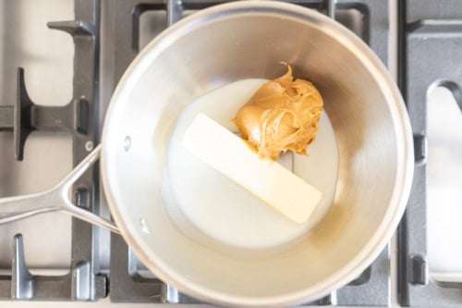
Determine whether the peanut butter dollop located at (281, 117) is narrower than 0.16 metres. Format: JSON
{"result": true}
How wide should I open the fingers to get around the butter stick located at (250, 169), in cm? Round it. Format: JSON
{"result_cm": 3}
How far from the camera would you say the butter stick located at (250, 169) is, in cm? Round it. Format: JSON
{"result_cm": 58}
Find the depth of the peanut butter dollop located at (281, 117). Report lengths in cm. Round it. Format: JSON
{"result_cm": 56}
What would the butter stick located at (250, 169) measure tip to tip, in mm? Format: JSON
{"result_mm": 118}
